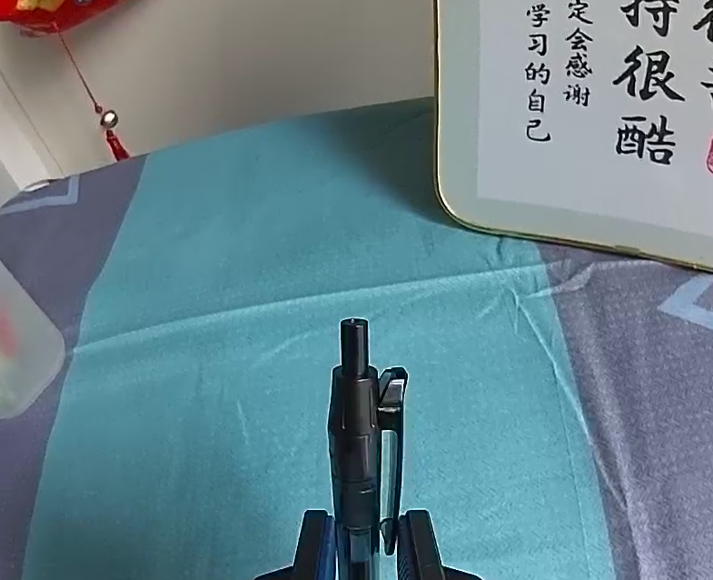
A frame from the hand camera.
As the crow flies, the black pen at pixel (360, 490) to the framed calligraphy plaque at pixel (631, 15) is 226mm.
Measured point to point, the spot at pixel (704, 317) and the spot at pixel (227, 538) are 229mm apart.
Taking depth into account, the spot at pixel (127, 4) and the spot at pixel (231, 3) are 114mm apart.
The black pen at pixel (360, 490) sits 115mm from the camera.
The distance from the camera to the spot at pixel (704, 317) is 220mm.
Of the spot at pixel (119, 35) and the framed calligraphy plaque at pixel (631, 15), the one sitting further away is the spot at pixel (119, 35).
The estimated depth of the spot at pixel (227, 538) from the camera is 200mm.
